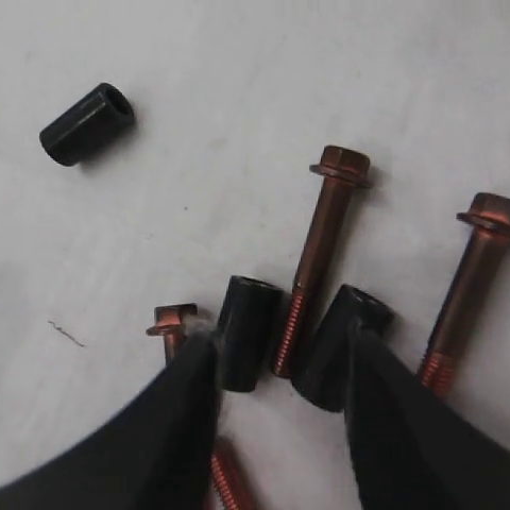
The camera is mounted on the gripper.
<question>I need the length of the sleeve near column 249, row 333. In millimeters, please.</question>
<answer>I'd say 35 mm.</answer>
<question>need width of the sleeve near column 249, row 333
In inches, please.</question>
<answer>Best guess: 0.7 in.</answer>
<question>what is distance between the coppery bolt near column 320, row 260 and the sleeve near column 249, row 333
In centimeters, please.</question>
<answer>The distance is about 3.2 cm.</answer>
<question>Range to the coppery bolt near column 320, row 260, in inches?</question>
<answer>Estimated at 6.4 in.</answer>
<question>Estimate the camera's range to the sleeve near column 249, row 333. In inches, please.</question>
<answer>Looks like 6.4 in.</answer>
